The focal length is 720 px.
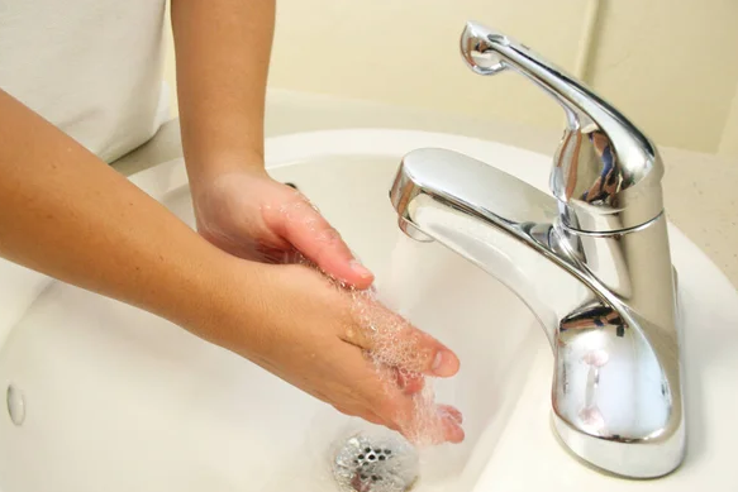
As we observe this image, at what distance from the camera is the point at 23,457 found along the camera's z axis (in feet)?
1.22

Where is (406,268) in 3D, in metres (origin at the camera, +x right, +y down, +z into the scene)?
(0.03, 0.02, 0.51)

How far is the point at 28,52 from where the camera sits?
44 cm

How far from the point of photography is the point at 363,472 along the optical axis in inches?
19.4

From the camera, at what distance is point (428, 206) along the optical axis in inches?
13.9

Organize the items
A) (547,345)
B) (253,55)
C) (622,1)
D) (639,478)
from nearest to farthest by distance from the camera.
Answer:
(639,478), (547,345), (253,55), (622,1)

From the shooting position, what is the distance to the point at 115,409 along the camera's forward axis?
0.46 m

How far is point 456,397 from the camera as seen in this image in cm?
51

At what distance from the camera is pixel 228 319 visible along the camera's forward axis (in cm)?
36

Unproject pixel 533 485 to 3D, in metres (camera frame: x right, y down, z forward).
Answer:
(0.07, 0.11, 0.32)

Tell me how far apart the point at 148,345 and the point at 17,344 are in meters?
0.10

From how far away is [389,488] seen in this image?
48 centimetres

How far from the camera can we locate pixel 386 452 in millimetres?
507

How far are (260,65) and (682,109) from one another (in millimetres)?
673

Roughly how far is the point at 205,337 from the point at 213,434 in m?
0.16

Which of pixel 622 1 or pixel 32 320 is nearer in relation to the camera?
pixel 32 320

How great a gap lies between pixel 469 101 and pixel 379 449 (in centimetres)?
64

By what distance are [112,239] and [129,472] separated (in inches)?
7.3

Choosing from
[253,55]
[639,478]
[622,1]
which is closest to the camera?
[639,478]

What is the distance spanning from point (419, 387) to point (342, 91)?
27.2 inches

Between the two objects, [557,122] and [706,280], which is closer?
[706,280]

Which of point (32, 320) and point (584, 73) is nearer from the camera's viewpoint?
point (32, 320)

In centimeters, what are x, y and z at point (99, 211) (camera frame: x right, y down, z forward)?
(-12, -2, 32)
